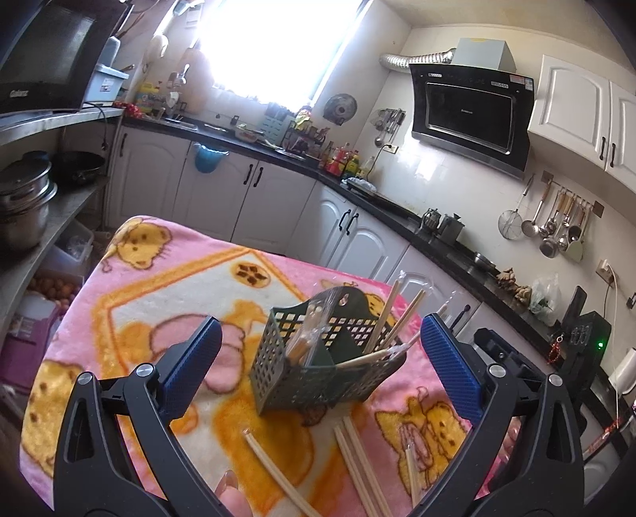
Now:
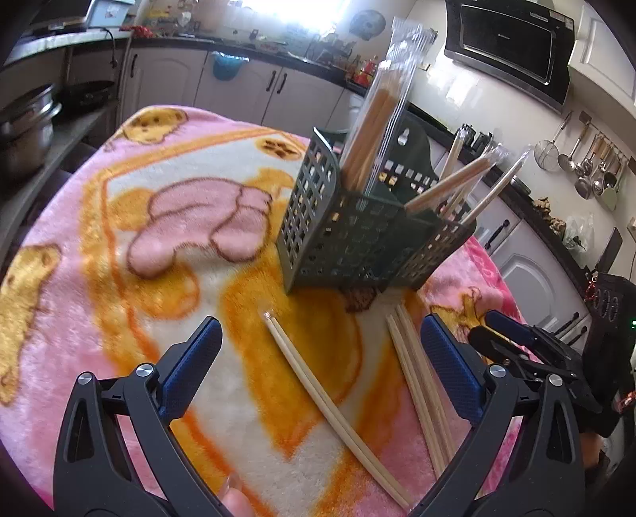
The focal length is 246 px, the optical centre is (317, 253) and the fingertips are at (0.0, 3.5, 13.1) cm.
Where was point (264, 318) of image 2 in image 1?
[243, 434]
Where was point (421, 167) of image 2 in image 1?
[360, 314]
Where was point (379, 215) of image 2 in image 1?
[318, 373]
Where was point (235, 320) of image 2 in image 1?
[224, 435]
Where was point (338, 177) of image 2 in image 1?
[285, 361]
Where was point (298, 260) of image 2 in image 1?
[264, 398]
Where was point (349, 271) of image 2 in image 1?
[302, 400]
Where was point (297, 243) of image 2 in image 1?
[263, 387]
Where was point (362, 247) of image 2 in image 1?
[309, 388]
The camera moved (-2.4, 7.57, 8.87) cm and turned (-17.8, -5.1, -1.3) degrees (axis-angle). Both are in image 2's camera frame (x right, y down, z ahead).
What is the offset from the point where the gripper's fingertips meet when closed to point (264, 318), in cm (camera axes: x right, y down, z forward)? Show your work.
Same point in image 1: (243, 434)
Lens distortion: too large to triangulate
Depth ~ 18.3 cm
Right of the camera ~ -4.1 cm
Down from the camera ~ 5.0 cm
Offset = (right, down, depth) - fingertips = (-4.1, 5.0, 18.3) - (0.0, 3.5, 13.1) = (-4.1, 1.5, 5.2) cm
Is that point where the fingertips would close? no
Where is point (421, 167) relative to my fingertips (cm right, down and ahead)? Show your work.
Same point in image 1: (360, 314)
Lens distortion: too large to triangulate
Depth ~ 23.6 cm
Right of the camera ~ 11.2 cm
Down from the camera ~ -9.3 cm
Offset = (right, down, depth) - fingertips = (11.2, -9.3, 23.6) - (0.0, 3.5, 13.1) = (11.2, -12.8, 10.5) cm
Is that point where the fingertips would close? no
